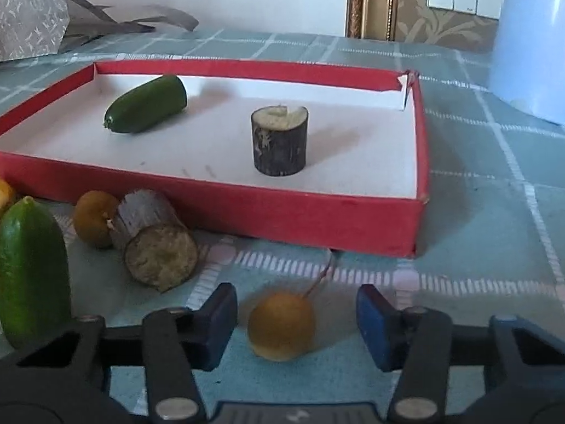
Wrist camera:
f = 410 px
**Suppose you list the objects from nearest to farthest relative to the camera. Is the yellow fruit at (282,319) listed earlier than the pale blue kettle?**
yes

**If I poke the right side of the pale blue kettle, as seen in the image, does it move closer to the yellow fruit at (282,319)?**
yes

**Once the image is turned upside down by a half-turn rotation, is the yellow fruit at (282,319) on the right or left of the pale blue kettle?**
right

**If the camera faces along -z, as in OpenGL, which would have the larger z coordinate, the yellow fruit at (282,319) or the pale blue kettle?**
the yellow fruit

